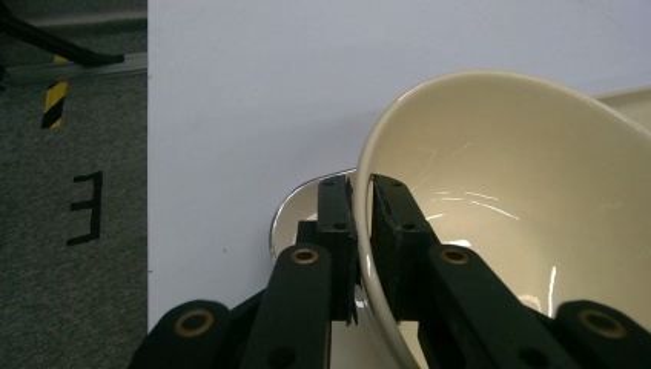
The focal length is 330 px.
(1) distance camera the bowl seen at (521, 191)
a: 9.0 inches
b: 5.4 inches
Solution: b
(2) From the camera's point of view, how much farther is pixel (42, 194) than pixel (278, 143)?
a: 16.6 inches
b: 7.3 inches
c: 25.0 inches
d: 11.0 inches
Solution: c
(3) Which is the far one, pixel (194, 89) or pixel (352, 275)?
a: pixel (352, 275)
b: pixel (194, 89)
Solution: b
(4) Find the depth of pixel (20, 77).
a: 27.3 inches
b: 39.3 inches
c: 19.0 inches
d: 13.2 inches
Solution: b
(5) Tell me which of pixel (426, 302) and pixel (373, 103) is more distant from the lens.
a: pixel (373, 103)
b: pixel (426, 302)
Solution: a
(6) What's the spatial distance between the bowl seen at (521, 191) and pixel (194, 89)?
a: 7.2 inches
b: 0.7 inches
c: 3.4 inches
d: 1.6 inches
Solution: a
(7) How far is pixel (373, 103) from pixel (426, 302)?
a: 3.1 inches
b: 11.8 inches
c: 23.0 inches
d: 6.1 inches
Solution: d
